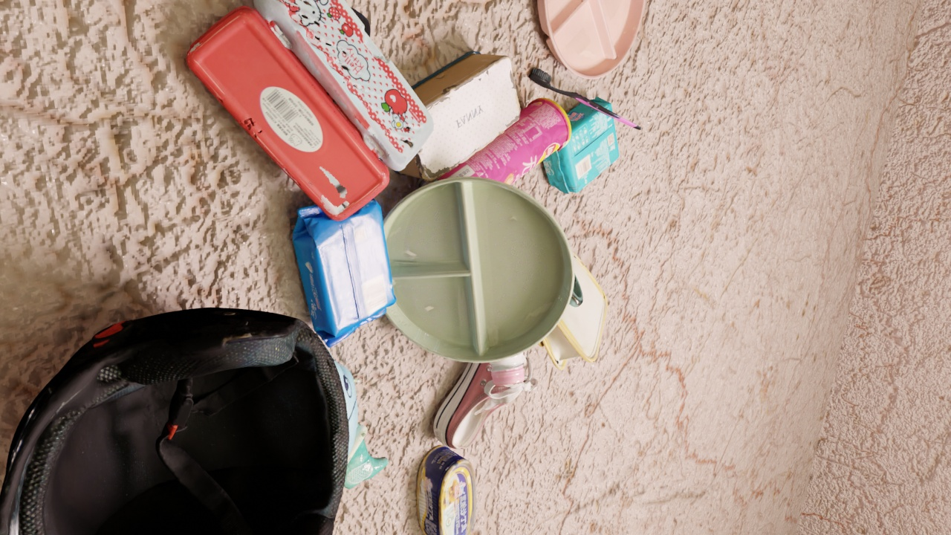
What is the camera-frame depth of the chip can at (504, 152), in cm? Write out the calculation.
Opposite edges: (443, 179), (543, 98)
Physical size parallel to the image plane ≈ 15.7 cm
Size in the image = √((543 - 443)² + (179 - 98)²) = 129 px
Focal length ≈ 680 px
Depth = focal length × physical size / size in the image = 680 × 15.7 / 129 = 82.8 cm
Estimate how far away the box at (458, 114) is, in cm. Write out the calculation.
Opposite edges: (401, 172), (519, 100)
Physical size parallel to the image plane ≈ 15.6 cm
Size in the image = √((519 - 401)² + (172 - 100)²) = 138 px
Depth = focal length × physical size / size in the image = 680 × 15.6 / 138 = 76.9 cm
